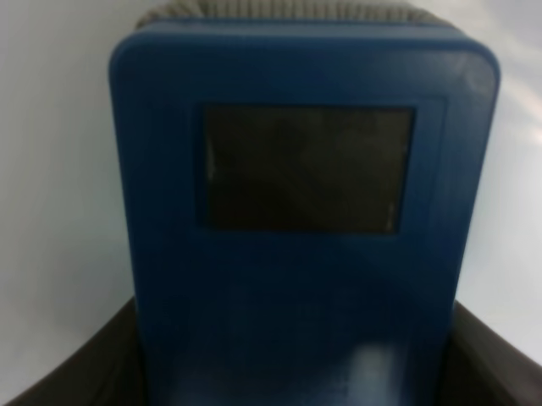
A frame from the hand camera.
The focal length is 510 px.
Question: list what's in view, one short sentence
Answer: A blue boxy object with a dark rectangular panel, a ribbed edge behind its top, dark gripper fingers at the bottom corners and a pale grey background.

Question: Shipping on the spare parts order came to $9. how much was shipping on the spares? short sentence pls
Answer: Shipping was $9.

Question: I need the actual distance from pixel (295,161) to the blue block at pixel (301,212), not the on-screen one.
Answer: approx 0.9 centimeters

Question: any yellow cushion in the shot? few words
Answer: No, no yellow cushion.

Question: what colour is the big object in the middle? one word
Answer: Blue

